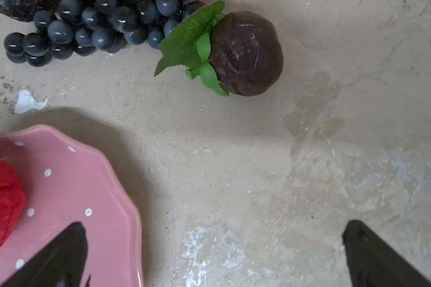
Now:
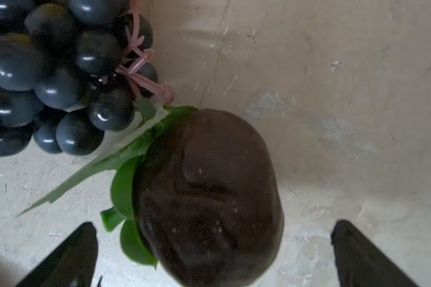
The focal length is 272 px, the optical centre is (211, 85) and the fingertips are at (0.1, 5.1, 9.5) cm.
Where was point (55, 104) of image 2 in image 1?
[165, 12]
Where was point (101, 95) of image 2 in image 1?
[188, 7]
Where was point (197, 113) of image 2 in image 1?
[236, 12]
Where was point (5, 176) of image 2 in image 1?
[118, 76]
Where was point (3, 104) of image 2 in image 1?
[143, 9]
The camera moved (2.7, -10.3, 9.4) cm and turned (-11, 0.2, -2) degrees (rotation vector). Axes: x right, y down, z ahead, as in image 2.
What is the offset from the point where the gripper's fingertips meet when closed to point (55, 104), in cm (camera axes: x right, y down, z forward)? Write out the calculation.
Same point in image 1: (165, 12)
Lens distortion: small, but non-square pixels can throw off triangulation
Depth by eye: about 10.3 cm
Right of the camera = (x - centre x) * depth / focal length = (55 - 211) * 10.3 / 272 = -5.9 cm
Down from the camera = (y - centre y) * depth / focal length = (104 - 85) * 10.3 / 272 = 0.7 cm
From the fingertips = (right, down, depth) - fingertips = (-5.9, 0.7, 10.3) - (0.1, 5.1, 9.5) = (-6.0, -4.4, 0.8) cm
Between the fingers? no
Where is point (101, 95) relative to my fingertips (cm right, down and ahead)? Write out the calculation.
Same point in image 1: (188, 7)
Lens distortion: small, but non-square pixels can throw off triangulation
Depth by eye: about 10.6 cm
Right of the camera = (x - centre x) * depth / focal length = (101 - 211) * 10.6 / 272 = -4.3 cm
Down from the camera = (y - centre y) * depth / focal length = (95 - 85) * 10.6 / 272 = 0.4 cm
From the fingertips = (right, down, depth) - fingertips = (-4.3, 0.4, 10.6) - (0.1, 5.1, 9.5) = (-4.4, -4.7, 1.1) cm
Between the fingers? no
